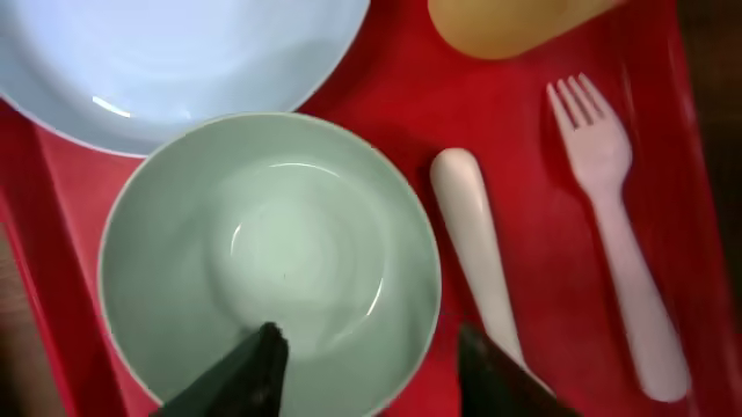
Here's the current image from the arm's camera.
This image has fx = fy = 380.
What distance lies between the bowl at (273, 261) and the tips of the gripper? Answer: 93 mm
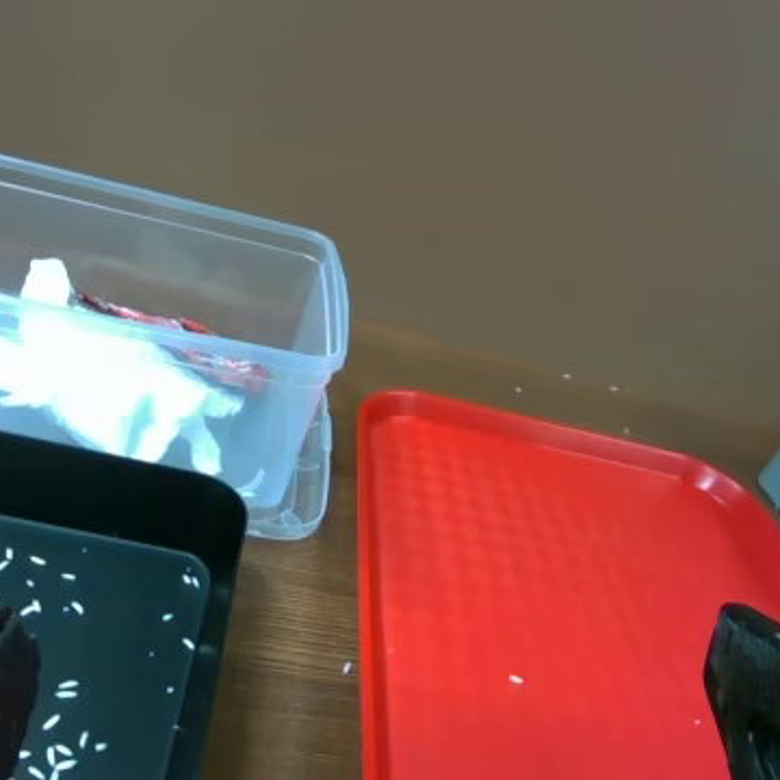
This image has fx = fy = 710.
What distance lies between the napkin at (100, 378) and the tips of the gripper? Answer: 253 mm
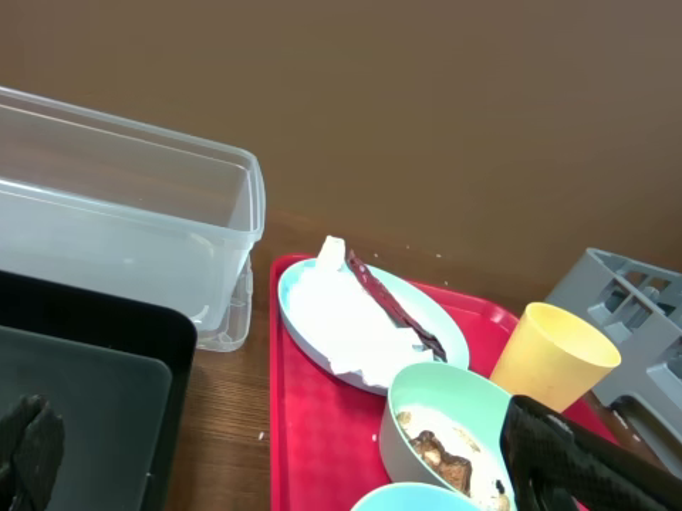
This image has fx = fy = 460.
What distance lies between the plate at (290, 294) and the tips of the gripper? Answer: 330 mm
